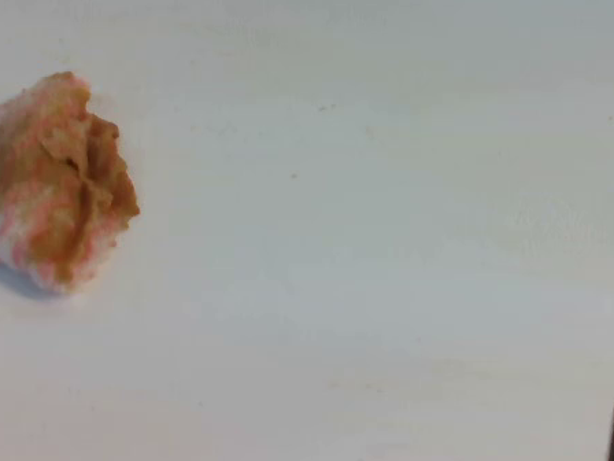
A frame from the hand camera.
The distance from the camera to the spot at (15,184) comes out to 34.0 cm.
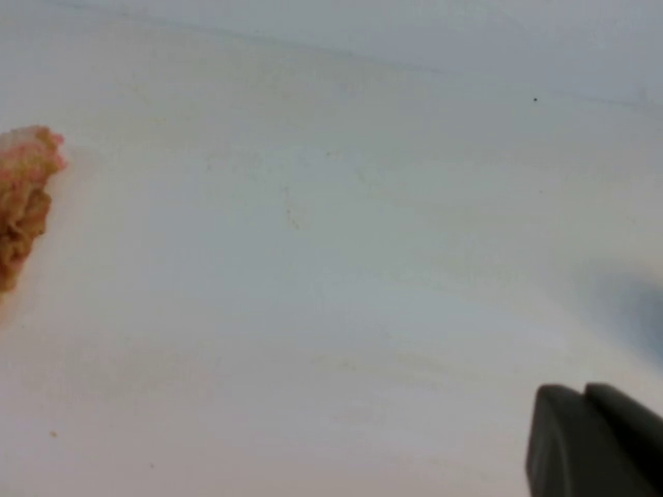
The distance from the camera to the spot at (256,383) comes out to 27.7 cm.
